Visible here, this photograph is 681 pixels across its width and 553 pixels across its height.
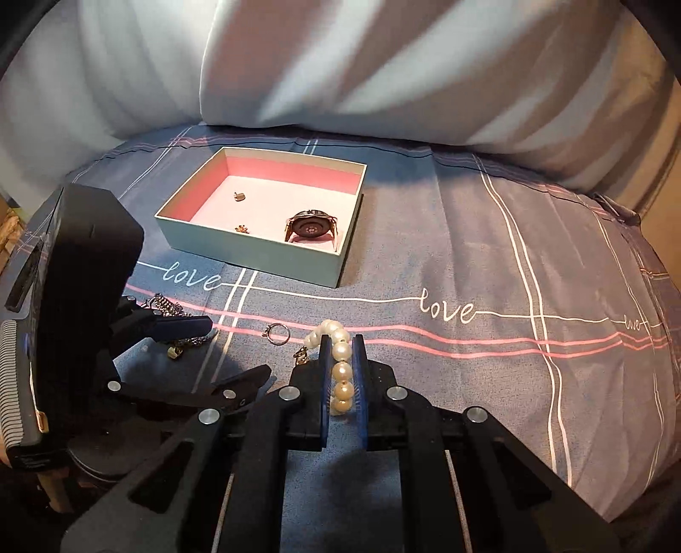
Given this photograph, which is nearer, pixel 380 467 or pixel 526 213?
pixel 380 467

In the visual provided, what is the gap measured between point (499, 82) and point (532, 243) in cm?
24.0

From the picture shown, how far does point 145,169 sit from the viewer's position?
1.190 ft

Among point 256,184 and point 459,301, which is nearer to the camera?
point 459,301

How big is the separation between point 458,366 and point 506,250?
0.17 metres

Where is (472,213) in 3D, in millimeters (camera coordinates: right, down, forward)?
(179, -83, 314)

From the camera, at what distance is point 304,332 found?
0.21m

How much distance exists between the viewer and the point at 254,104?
0.33 m

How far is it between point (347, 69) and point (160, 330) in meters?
0.34

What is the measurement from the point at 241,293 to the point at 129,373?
0.436 ft

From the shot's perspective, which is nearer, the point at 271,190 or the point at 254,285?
the point at 254,285

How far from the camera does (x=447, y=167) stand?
1.258 ft

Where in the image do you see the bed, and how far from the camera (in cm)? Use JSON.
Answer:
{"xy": [468, 264], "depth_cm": 25.9}

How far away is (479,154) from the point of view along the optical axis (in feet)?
1.38

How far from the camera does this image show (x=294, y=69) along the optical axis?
257 millimetres

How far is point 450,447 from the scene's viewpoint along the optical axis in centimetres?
6.0

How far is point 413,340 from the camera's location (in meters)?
0.20

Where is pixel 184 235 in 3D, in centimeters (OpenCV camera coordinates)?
(-15.7, -3.9, 22.8)
